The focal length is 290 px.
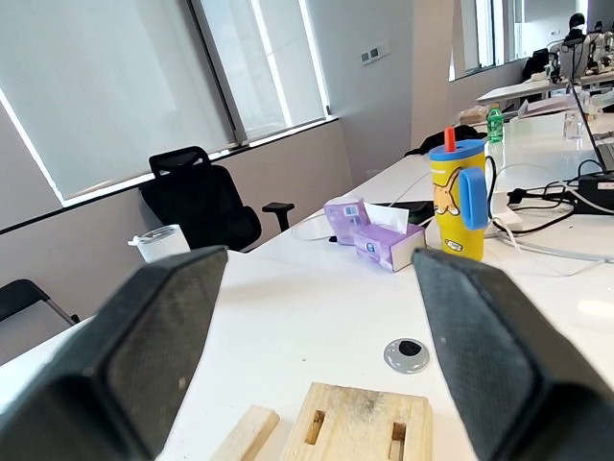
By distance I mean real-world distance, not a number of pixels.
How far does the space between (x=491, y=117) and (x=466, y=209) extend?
0.968 meters

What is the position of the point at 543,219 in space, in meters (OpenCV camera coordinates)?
(0.457, -0.049, 0.576)

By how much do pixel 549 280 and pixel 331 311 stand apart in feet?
1.081

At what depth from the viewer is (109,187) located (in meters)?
1.512

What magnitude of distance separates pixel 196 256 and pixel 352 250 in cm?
61.8

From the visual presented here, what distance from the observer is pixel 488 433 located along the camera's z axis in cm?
6.2

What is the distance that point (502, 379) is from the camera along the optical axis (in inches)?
2.28

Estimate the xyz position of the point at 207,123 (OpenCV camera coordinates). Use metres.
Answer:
(-0.667, -0.774, 1.865)

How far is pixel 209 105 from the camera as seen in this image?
185.9cm

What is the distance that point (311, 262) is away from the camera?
0.680 metres

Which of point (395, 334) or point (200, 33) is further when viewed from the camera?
point (200, 33)

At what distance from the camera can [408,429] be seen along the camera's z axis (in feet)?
0.723

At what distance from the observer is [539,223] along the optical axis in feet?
1.856

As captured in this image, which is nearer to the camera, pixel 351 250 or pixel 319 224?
pixel 351 250

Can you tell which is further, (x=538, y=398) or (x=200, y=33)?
(x=200, y=33)

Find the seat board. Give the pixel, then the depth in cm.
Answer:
(360, 426), 23.2 cm

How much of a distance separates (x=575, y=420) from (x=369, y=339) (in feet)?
1.264

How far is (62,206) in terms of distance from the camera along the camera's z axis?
4.333 ft
